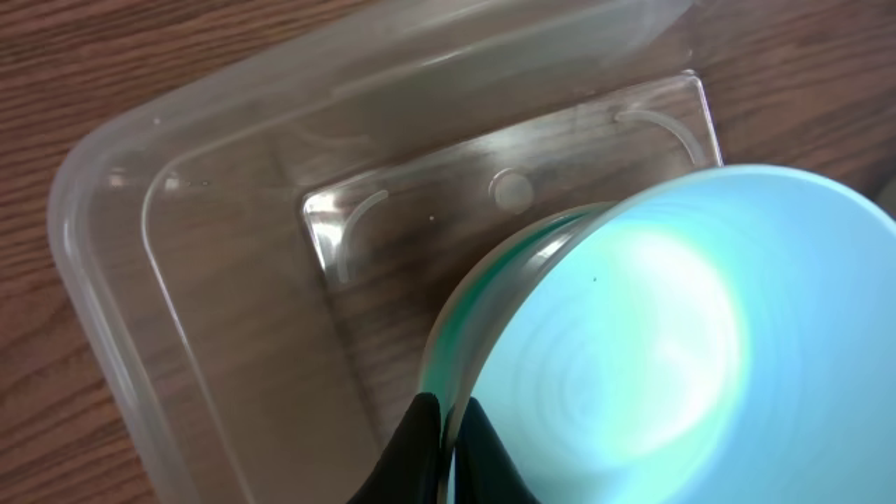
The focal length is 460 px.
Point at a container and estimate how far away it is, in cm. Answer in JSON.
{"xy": [282, 209], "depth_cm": 17.4}
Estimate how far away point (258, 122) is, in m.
0.169
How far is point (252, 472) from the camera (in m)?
0.187
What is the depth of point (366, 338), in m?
0.181
